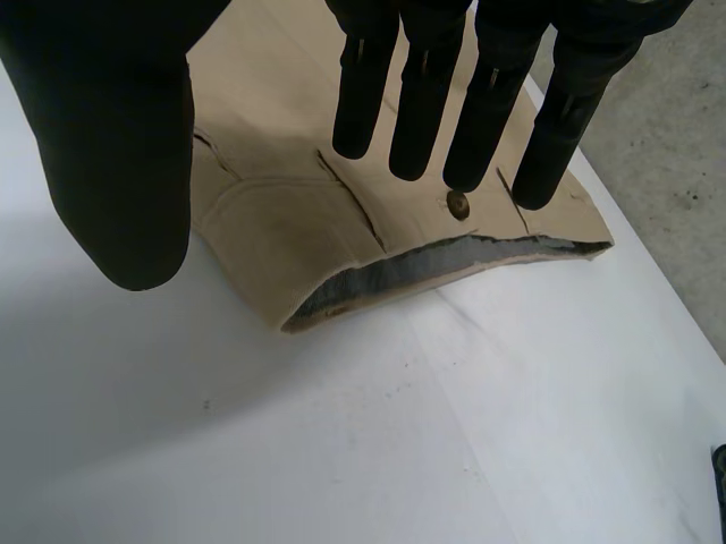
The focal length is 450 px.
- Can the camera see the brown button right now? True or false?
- True.
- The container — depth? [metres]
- I don't see the container anywhere in the frame.
